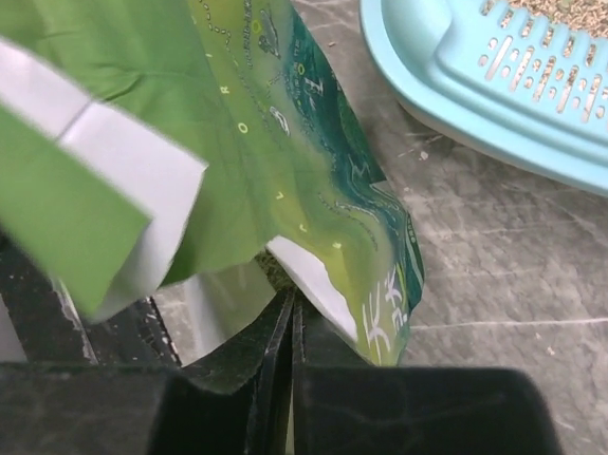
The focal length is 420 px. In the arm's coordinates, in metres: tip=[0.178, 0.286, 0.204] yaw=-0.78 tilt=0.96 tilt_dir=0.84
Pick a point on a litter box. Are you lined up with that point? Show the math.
Litter box: at (540, 95)
Spot straight below the gripper: (323, 288)
Offset right in the image ≈ 0.129 m
Offset up in the image ≈ 0.111 m
Image right, in the arm's axes = (cos(yaw), sin(yaw)) = (cos(-0.78), sin(-0.78)) = (0.711, -0.703)
Image up, in the arm's axes = (-sin(yaw), cos(yaw)) = (0.703, 0.711)
Move = offset right * image right + offset up * image up = 0.129 * (0.711, -0.703) + 0.111 * (0.703, 0.711) = (0.170, -0.012) m
New position = tip + move = (0.178, 0.286) + (0.170, -0.012) = (0.348, 0.274) m
Distance to move = sqrt(0.170^2 + (-0.012)^2) = 0.170 m
Lined up (within 0.02 m)? 0.170 >= 0.02, so no
